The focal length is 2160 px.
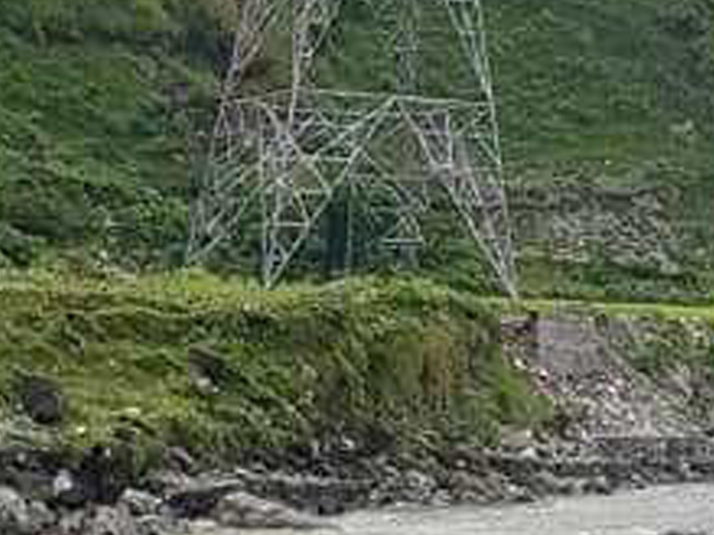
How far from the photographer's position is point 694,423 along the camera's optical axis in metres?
67.7

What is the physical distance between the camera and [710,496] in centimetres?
5670

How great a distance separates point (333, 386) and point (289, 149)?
68.3 feet

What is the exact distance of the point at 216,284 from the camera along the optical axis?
6159 cm

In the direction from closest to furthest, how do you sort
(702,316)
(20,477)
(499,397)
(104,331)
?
1. (20,477)
2. (104,331)
3. (499,397)
4. (702,316)

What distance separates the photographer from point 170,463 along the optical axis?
1891 inches

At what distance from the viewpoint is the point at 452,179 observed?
76532mm

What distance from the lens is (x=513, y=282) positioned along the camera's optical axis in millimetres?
78566

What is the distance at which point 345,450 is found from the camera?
54.0 meters

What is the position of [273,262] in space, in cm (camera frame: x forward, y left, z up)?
(7598, 295, 18)

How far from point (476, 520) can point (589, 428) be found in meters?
16.6

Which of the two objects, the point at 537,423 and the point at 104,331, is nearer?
the point at 104,331

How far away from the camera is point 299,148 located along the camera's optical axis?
7877 cm

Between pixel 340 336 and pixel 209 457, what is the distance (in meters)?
8.10

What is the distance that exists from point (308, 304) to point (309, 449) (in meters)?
5.68

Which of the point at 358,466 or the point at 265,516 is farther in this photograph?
the point at 358,466

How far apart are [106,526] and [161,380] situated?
1258 cm

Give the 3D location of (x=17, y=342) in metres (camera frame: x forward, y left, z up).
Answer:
(49.65, 7.84, -1.74)

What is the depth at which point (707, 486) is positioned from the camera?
60.0 metres

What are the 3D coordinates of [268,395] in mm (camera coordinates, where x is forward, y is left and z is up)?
(53415, 2183, -3170)

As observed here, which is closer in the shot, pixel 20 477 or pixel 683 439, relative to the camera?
pixel 20 477

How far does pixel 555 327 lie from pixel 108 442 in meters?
23.7

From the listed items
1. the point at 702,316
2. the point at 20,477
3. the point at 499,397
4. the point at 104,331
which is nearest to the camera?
the point at 20,477
